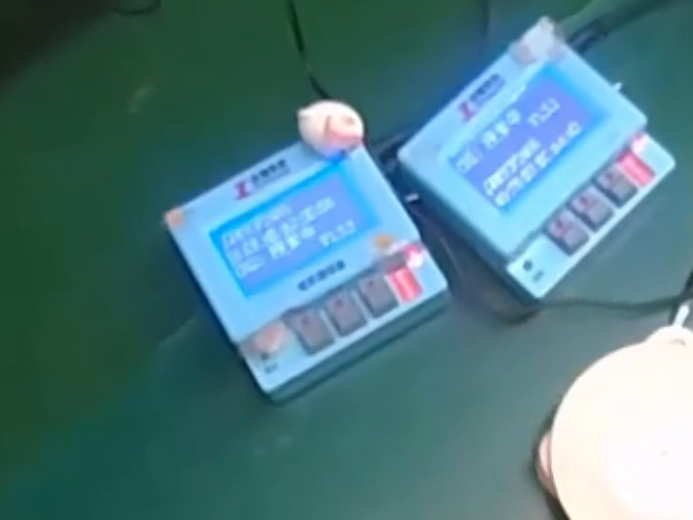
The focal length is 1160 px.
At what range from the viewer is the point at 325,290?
55.9 centimetres

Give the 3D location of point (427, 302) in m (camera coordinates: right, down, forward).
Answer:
(0.041, 0.021, 0.570)

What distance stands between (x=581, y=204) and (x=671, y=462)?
136mm

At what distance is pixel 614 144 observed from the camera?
55.2 cm

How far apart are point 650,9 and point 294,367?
264 mm

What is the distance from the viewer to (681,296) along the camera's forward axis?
57.3cm

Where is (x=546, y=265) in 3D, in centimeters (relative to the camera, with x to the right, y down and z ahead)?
(9.8, 0.2, 56.1)

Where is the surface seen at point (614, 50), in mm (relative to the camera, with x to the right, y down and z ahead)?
(142, -110, 608)

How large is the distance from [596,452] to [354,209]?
165mm

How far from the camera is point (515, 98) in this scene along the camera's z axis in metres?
0.57

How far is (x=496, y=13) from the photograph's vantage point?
62.9 centimetres

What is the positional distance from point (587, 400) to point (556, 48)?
0.583 ft

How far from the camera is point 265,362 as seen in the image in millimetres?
570

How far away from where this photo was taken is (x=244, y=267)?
574 millimetres

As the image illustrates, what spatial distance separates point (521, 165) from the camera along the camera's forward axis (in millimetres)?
565

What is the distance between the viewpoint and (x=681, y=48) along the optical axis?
23.97 inches

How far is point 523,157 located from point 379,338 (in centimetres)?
11.2
